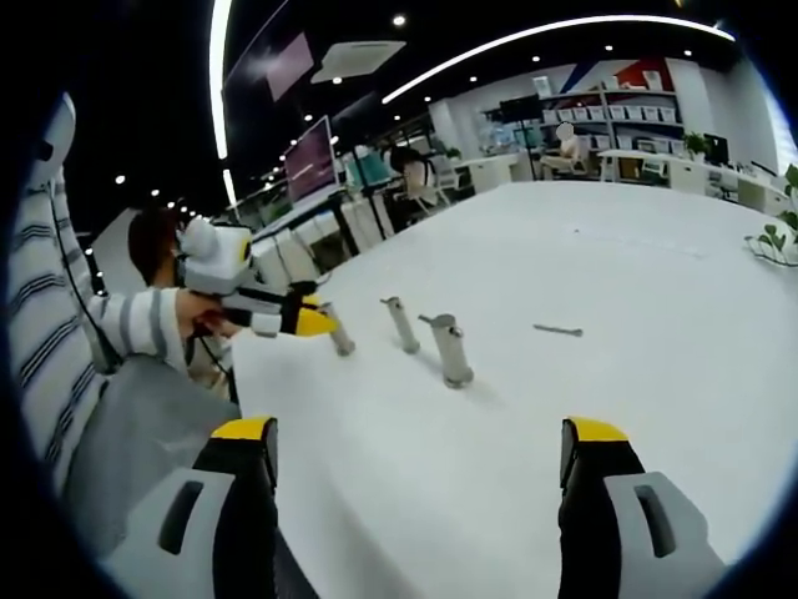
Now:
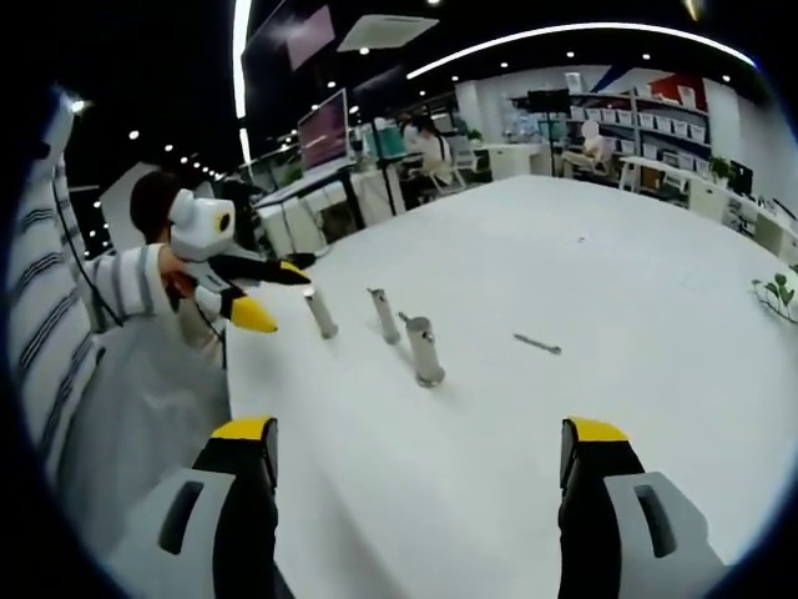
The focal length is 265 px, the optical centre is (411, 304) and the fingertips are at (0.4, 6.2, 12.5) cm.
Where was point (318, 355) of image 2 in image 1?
[337, 372]
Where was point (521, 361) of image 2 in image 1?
[546, 350]
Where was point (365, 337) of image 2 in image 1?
[384, 350]
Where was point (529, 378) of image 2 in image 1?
[557, 364]
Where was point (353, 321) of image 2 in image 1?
[369, 336]
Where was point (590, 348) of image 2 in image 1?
[608, 327]
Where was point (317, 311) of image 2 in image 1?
[332, 329]
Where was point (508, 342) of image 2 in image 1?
[529, 332]
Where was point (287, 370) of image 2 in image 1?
[307, 391]
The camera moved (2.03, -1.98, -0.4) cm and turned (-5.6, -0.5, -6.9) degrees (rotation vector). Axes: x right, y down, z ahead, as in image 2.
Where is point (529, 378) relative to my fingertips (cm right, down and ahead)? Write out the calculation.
Same point in image 1: (557, 364)
Lens distortion: large, but it has little effect on this depth
Corrected for the turn = (557, 364) rotated by (5.6, 0.5, 6.9) degrees = (550, 354)
Parallax in y = 354 - 378 = -24 px
Pixels from centre = 354 - 304 = 50 px
Depth = (focal length * move down - pixels from centre * move ahead) / parallax = (265 * (-1.98) - 50 * (-0.4)) / (-24) = (-524.7 - (-20)) / (-24) = -504.7 / (-24) = 21.0 cm
Right of the camera ~ 10.3 cm
Down from the camera ~ 6.5 cm
From the fingertips = (right, down, depth) - fingertips = (10.3, 6.5, 21.0) - (0.4, 6.2, 12.5) = (9.9, 0.3, 8.5) cm
Between the fingers? no
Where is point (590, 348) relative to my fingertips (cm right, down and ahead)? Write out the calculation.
Same point in image 1: (608, 327)
Lens distortion: large, but it has little effect on this depth
Corrected for the turn = (608, 327) rotated by (5.6, 0.5, 6.9) degrees = (607, 325)
Parallax in y = 325 - 348 = -23 px
Pixels from centre = 325 - 304 = 21 px
Depth = (focal length * move down - pixels from centre * move ahead) / parallax = (265 * (-1.98) - 21 * (-0.4)) / (-23) = (-524.7 - (-8.4)) / (-23) = -516.3 / (-23) = 22.4 cm
Right of the camera ~ 18.3 cm
Down from the camera ~ 4.5 cm
From the fingertips = (right, down, depth) - fingertips = (18.3, 4.5, 22.4) - (0.4, 6.2, 12.5) = (17.9, -1.7, 9.9) cm
Between the fingers? no
